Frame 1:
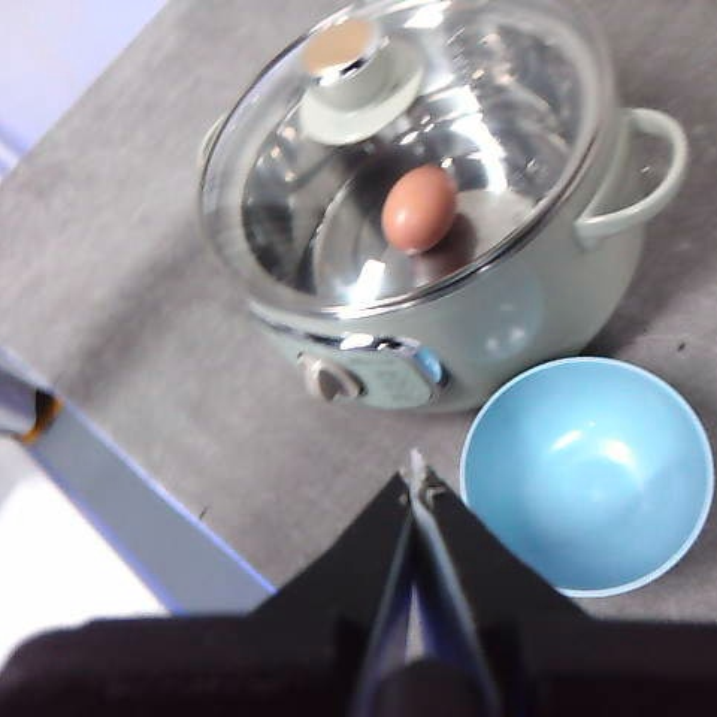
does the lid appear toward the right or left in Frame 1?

right

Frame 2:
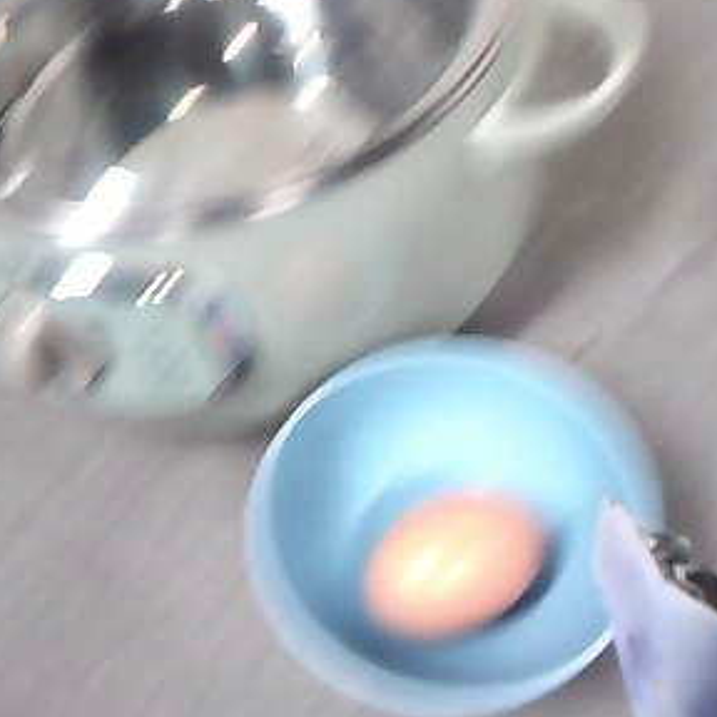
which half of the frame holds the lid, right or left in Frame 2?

left

